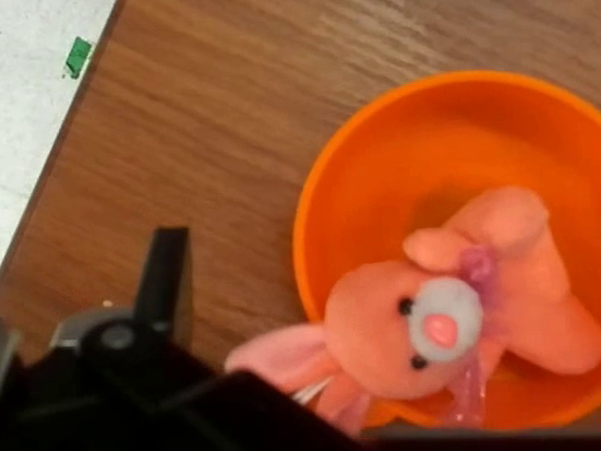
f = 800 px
What distance separates the orange bowl located at [476, 123] from the camera? A rough figure will do.
Approx. 8 inches.
Camera distance of the pink plush bunny located at [383, 325]? A rough figure will do.
Approx. 7 inches.
What is the Euclidean distance between the pink plush bunny located at [383, 325] and pixel [420, 116]? A rough figure will do.
Approx. 2 inches.
